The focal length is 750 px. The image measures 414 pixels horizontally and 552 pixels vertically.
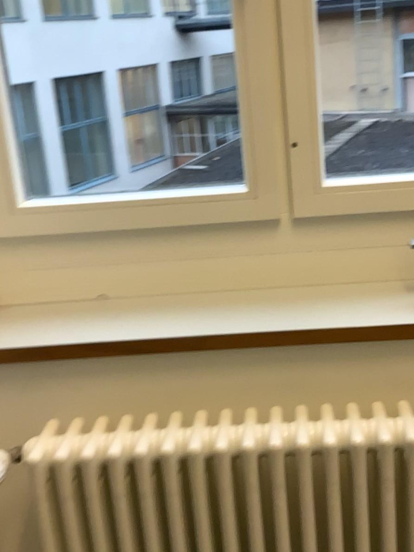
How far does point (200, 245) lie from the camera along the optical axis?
155 centimetres

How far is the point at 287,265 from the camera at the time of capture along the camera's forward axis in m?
1.54

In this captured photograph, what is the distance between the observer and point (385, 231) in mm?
1513

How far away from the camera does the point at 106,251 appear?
1572 mm

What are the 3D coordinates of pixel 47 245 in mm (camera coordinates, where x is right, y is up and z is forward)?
(-334, 66, 1582)

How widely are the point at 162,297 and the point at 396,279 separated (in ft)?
1.59

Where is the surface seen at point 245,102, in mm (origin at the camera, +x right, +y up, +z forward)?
(75, 336, 1420)

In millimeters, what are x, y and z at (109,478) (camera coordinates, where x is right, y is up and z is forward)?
(-167, -350, 1339)

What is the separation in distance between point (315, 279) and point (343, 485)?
411mm

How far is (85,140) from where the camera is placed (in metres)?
4.15

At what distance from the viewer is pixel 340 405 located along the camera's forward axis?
138cm

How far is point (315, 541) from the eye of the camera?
1499 millimetres

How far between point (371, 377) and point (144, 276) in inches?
19.9

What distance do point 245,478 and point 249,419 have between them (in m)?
0.11

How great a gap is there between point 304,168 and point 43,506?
2.59 feet

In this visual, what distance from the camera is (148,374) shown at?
1.46m

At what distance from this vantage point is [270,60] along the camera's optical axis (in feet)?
4.57

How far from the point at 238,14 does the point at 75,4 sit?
9.21ft
